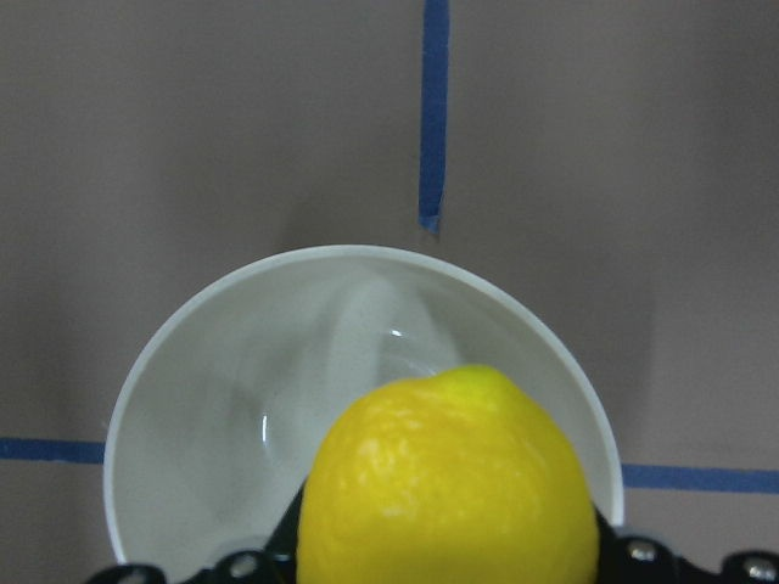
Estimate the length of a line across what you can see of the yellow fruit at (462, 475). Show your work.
Physical span ≈ 6.2 cm
Edges: (309, 475), (584, 475)
Span in pixels = 584 - 309 = 275 px
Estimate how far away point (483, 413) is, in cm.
12.6
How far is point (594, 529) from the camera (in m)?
0.118
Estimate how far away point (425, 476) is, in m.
0.115
